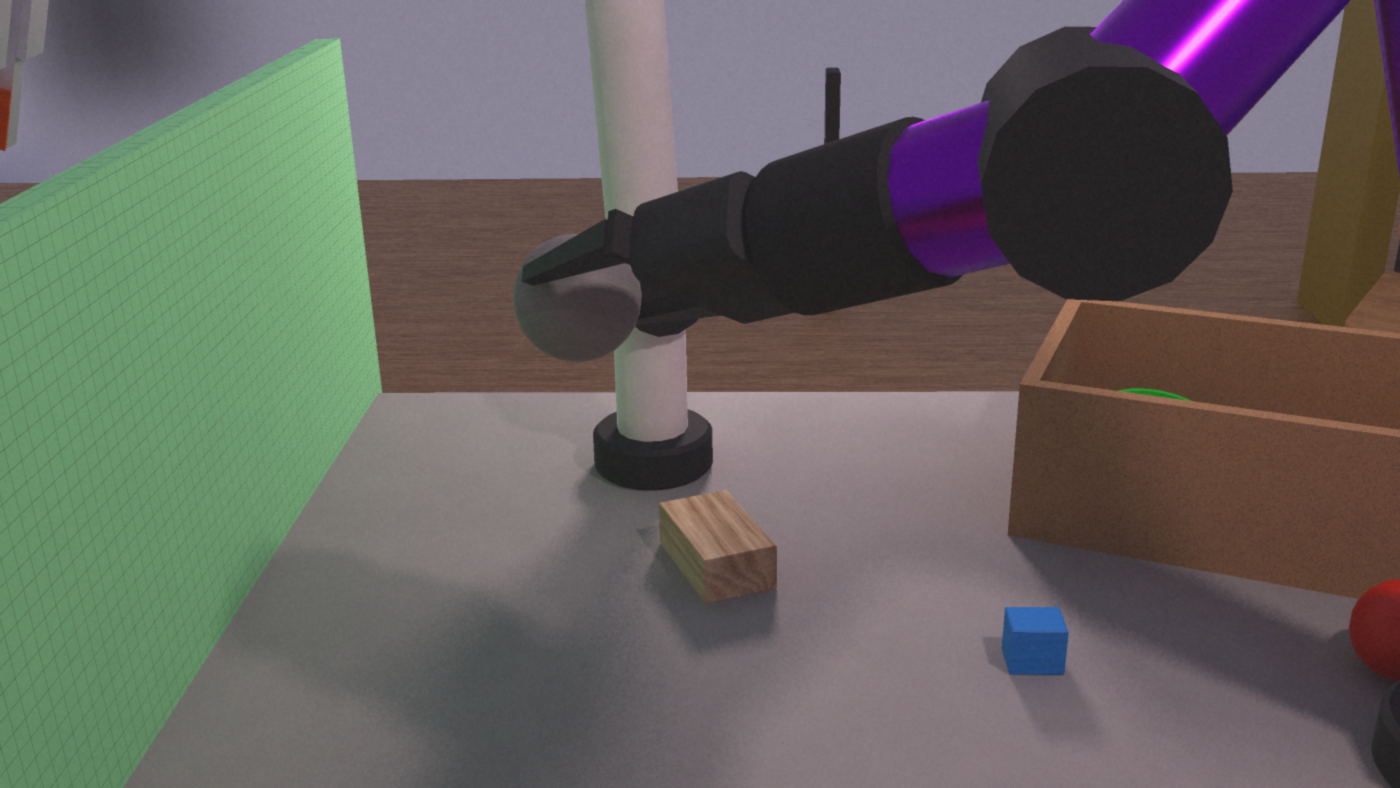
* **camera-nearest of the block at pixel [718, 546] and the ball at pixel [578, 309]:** ball
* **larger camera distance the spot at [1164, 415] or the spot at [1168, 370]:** spot at [1168, 370]
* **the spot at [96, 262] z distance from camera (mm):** 724
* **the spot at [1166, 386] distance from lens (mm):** 1100
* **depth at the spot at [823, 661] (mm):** 852
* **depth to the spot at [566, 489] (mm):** 1076
